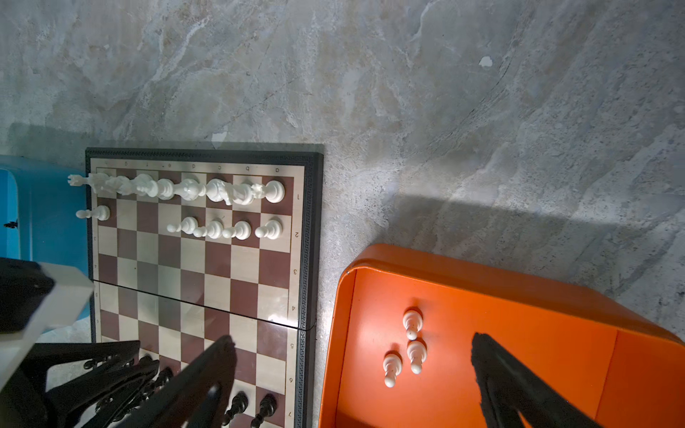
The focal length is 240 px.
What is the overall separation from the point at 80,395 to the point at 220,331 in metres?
0.092

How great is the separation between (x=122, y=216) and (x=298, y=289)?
8.78 inches

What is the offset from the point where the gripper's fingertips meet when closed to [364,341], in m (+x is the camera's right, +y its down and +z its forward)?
(0.012, 0.056, 0.116)

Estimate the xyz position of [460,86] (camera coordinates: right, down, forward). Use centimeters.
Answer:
(8.2, -8.8, 18.2)

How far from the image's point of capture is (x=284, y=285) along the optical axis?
0.215 meters

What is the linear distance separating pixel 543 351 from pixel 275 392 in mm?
224

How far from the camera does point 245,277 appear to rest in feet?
0.743

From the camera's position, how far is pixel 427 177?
0.192m

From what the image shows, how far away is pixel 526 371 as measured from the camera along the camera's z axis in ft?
0.238

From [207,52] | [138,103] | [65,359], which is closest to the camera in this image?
[65,359]

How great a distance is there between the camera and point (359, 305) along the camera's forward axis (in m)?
0.209

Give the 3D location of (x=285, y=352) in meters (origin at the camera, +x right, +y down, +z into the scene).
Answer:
(-0.060, 0.120, 0.219)

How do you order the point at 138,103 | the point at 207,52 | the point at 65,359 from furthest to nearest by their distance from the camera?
the point at 138,103 > the point at 207,52 > the point at 65,359

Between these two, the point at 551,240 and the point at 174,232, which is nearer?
the point at 551,240

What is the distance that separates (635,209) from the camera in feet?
0.516

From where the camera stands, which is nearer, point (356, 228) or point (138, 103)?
point (356, 228)

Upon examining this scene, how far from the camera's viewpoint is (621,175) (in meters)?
0.158

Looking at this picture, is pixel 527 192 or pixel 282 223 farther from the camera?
pixel 282 223

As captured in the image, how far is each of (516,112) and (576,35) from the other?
2.21 inches

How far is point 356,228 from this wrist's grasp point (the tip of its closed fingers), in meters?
0.121

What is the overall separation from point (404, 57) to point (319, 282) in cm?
19.2

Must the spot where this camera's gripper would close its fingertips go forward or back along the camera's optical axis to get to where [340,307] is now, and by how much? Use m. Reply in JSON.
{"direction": "forward", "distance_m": 0.077}

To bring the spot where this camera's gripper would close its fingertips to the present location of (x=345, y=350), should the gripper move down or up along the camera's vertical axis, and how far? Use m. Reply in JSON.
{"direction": "down", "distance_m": 0.066}

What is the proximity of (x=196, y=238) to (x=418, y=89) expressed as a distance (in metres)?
0.242

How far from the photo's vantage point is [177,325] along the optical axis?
0.253 meters

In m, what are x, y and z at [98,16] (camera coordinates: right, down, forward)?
(-0.294, -0.211, 0.280)

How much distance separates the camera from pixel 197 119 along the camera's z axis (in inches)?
9.86
